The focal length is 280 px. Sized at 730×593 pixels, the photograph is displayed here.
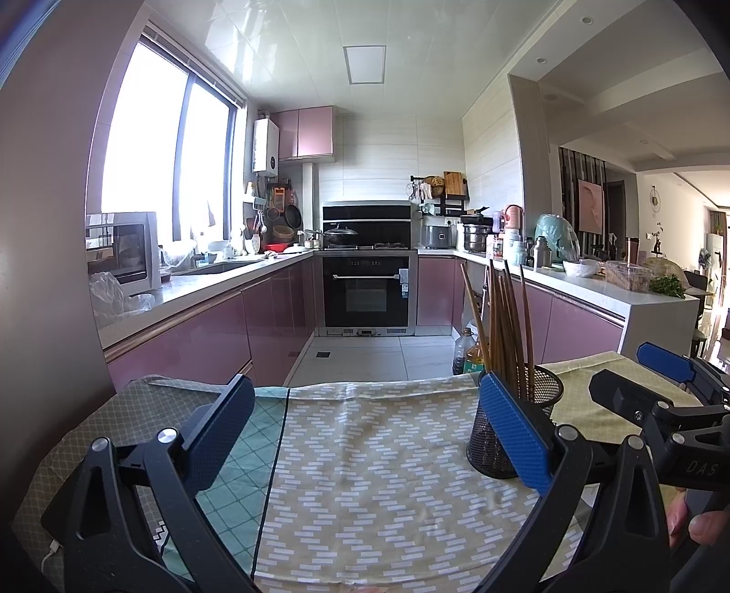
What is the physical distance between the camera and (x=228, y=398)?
0.085 meters

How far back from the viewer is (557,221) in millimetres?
1401

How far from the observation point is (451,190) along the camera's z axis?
8.862ft

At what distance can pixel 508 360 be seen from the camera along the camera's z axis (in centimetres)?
25.7

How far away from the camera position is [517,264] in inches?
54.39

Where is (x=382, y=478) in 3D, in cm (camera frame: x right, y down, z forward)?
(1.6, 18.0, 23.3)

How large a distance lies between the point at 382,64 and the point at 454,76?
1.993 feet

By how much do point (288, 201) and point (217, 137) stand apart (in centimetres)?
105.9

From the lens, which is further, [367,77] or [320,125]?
[320,125]

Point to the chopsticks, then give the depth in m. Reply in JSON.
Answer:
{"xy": [502, 319], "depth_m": 0.269}

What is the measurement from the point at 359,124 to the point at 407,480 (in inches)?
123.51

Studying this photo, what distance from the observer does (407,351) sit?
2207 mm

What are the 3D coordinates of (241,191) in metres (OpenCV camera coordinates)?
(-1.053, -0.869, 2.081)

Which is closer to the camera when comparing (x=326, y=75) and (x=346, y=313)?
(x=326, y=75)

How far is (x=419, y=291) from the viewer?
95.95 inches

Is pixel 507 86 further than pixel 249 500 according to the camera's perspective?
Yes

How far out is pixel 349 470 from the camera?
0.244 meters

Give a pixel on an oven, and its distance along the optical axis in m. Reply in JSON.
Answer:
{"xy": [370, 292], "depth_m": 2.455}

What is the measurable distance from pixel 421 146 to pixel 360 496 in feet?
10.192
